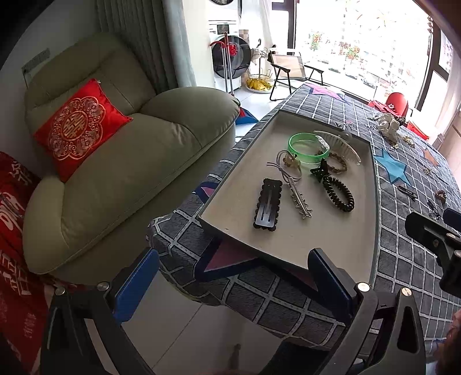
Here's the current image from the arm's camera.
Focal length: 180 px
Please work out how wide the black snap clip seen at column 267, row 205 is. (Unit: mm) 29
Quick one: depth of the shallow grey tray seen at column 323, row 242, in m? 0.197
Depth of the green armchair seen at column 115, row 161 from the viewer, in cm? 46.4
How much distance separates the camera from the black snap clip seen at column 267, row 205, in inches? 9.0
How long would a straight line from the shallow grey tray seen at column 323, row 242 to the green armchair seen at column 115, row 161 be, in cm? 57.3
